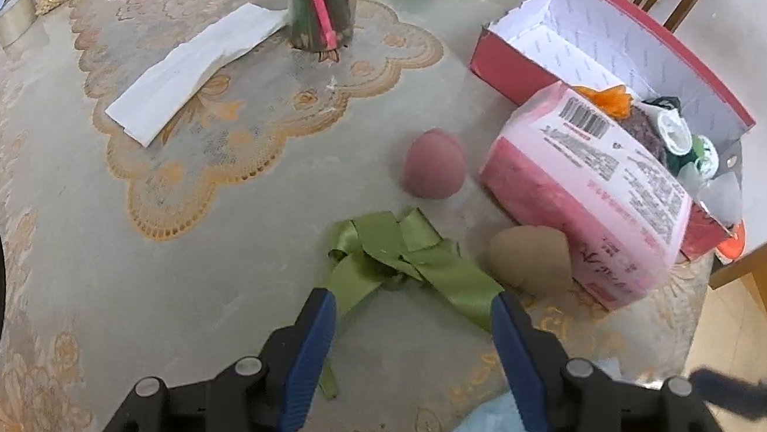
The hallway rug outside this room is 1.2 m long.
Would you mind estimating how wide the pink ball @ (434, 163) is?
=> About 3.8 cm, judging by the image.
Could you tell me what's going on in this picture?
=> A gripper reaches over a table with a patterned covering, where a green ribbon bow lies among a pink rounded object, a tan one, a pink packet, a folded white paper and an open box of odds and ends.
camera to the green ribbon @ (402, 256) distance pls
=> 20.1 cm, roughly.
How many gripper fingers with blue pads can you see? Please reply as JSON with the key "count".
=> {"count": 2}
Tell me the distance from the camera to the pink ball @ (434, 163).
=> About 20.7 cm from the camera.
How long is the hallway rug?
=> The hallway rug is 1.2 m long.
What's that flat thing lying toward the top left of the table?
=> It's a folded piece of white paper, like a napkin or tissue.
